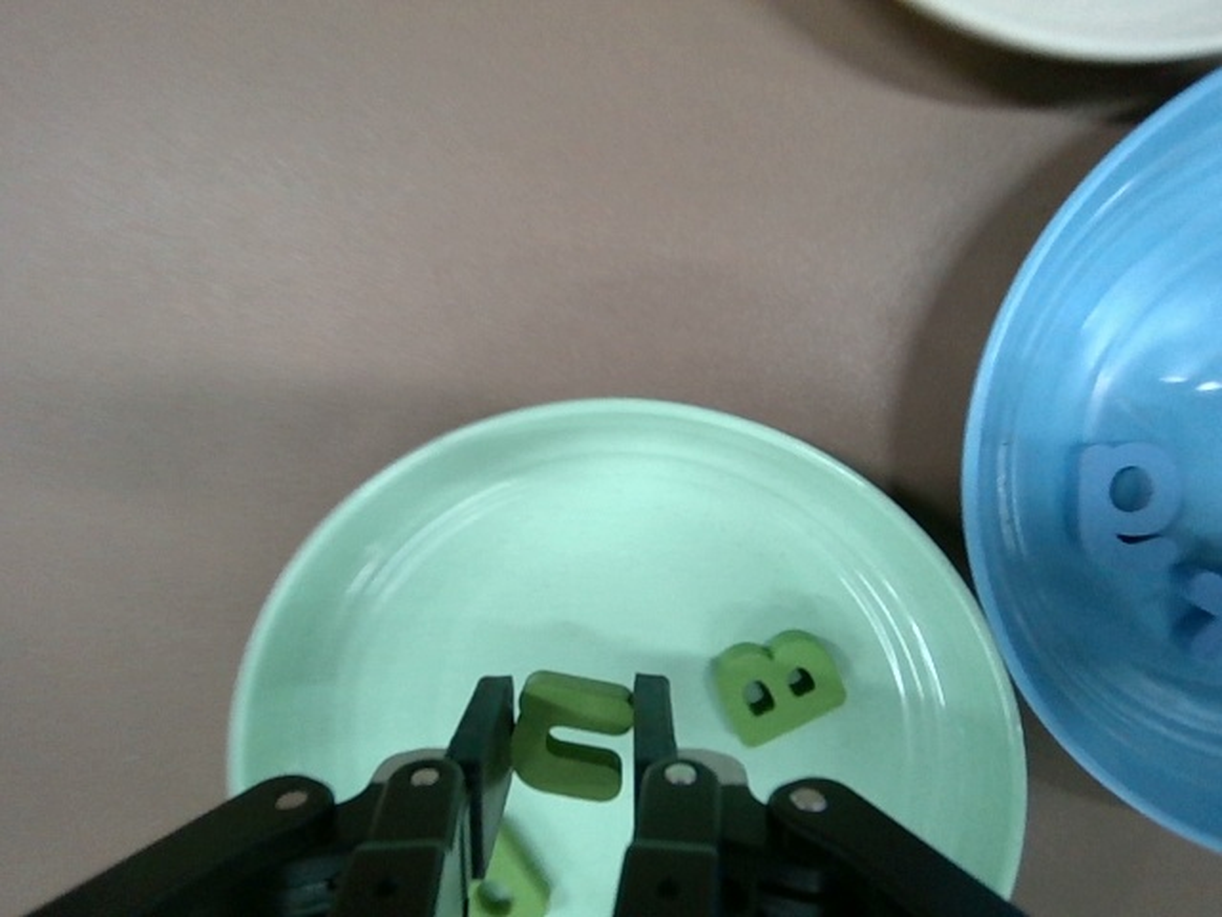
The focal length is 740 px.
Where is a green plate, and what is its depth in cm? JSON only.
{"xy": [596, 539], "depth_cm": 19.7}
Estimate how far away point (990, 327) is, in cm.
19.1
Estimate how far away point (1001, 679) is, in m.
0.169
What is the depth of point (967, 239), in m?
0.189
